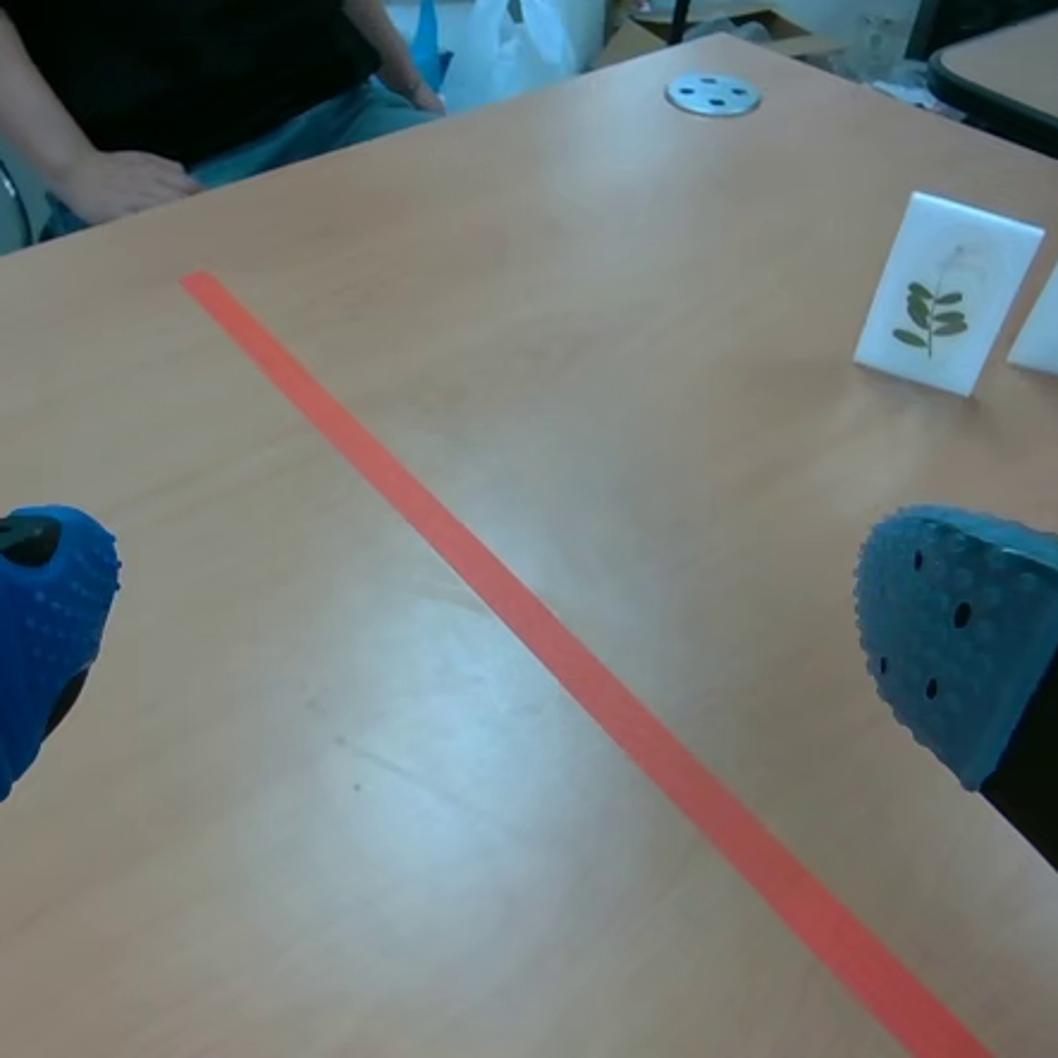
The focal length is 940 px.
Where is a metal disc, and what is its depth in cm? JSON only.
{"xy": [722, 96], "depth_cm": 78.5}
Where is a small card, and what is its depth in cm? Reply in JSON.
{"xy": [961, 259], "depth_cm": 46.3}
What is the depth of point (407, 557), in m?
0.431
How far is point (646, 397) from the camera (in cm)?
50.7
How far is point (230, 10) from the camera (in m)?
0.923
